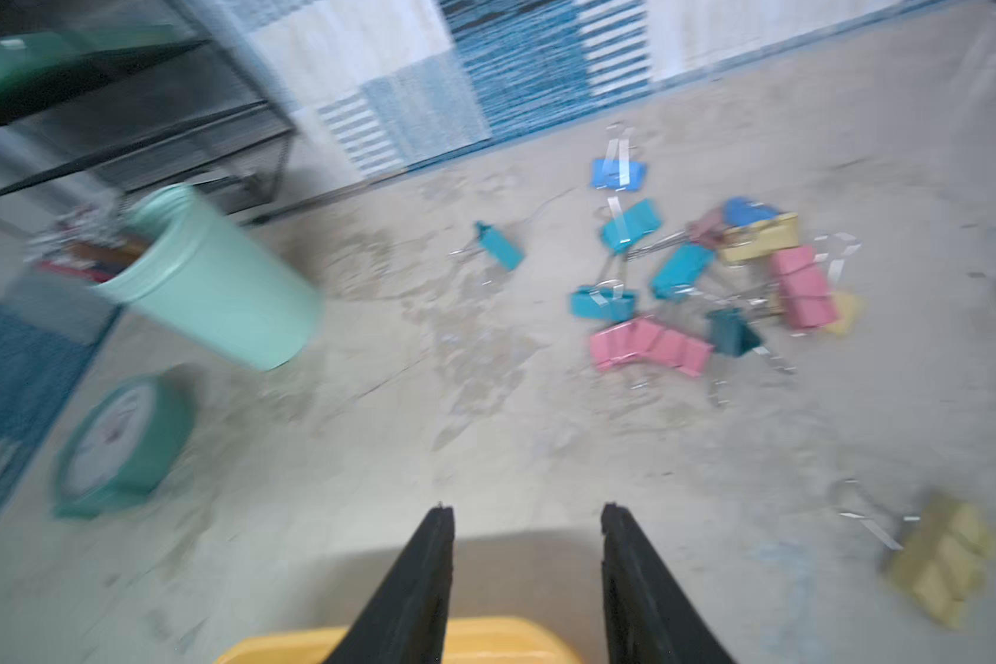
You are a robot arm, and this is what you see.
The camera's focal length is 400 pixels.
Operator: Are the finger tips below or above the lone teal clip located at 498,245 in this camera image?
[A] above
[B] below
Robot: B
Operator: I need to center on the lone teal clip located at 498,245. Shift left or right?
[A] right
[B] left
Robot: B
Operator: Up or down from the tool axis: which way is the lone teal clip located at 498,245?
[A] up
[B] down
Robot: B
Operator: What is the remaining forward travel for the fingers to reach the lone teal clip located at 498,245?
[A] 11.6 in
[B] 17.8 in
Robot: A
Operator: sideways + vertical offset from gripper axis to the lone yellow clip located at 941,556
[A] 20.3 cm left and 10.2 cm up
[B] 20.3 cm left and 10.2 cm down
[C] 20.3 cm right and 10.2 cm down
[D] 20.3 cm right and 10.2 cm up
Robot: C
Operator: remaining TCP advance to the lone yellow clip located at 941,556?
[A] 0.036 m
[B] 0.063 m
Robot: B
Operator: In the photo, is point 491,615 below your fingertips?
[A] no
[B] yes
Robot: B
